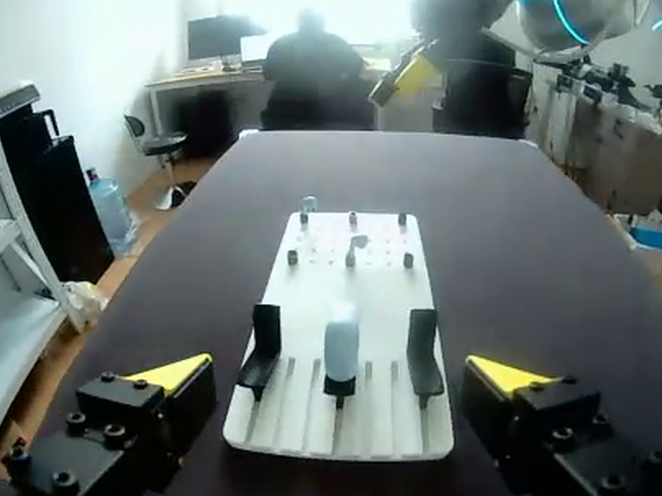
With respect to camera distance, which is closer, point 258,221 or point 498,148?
point 258,221

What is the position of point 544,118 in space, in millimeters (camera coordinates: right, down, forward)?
(1617, -966, 2110)

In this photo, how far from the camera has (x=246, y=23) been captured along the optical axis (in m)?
2.045

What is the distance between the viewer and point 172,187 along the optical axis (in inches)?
80.03

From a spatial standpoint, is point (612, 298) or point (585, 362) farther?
point (612, 298)

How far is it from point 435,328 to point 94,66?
7.336 ft

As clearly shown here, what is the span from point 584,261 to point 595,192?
65.39 inches

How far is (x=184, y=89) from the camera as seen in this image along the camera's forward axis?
2.280 meters

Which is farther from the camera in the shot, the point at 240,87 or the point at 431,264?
the point at 240,87

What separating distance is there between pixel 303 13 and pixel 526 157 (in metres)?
1.402

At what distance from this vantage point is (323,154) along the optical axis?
614 mm

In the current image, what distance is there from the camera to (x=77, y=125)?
1467 mm

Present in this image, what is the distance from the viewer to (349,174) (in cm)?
54.1

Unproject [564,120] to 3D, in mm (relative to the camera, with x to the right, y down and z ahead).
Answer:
(1559, -839, 1800)

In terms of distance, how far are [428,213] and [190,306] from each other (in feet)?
1.016

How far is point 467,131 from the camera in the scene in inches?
58.50

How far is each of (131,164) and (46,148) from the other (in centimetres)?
100.9

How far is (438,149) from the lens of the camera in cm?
62.8

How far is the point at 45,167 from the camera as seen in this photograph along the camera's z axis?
1.043m

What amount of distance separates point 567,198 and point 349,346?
1.564ft

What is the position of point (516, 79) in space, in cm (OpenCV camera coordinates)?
(83.7, -75.3, 125.3)

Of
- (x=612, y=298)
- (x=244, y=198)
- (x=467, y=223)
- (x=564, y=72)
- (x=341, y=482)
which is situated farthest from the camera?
(x=564, y=72)

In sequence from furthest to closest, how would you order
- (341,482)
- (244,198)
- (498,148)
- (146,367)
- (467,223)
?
(498,148) > (244,198) > (467,223) > (146,367) > (341,482)
